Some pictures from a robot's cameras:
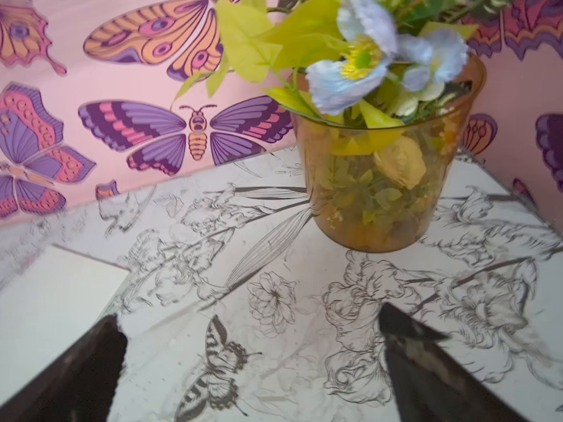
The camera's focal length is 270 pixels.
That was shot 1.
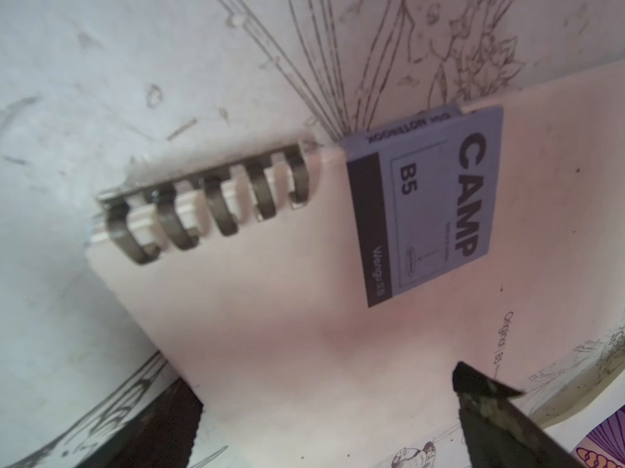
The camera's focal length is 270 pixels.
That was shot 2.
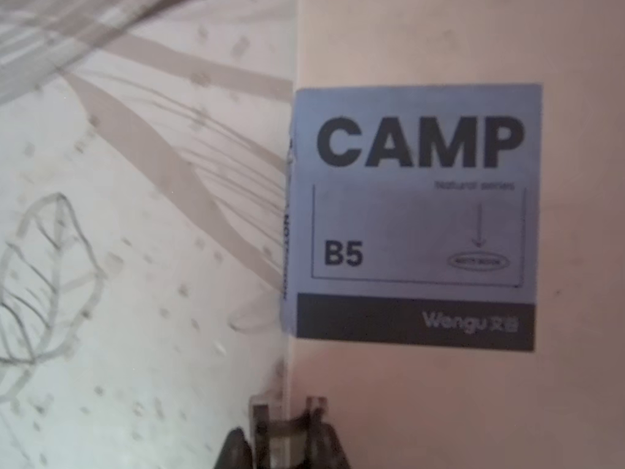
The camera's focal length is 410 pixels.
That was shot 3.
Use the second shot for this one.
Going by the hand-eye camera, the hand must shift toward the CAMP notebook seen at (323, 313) up.
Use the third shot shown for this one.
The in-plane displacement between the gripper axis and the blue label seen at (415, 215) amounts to 3.1 cm right and 4.6 cm up.
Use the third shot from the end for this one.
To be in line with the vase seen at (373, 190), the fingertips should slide 11.4 cm right.
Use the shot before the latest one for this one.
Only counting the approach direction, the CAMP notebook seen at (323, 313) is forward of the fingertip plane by 1.0 cm.
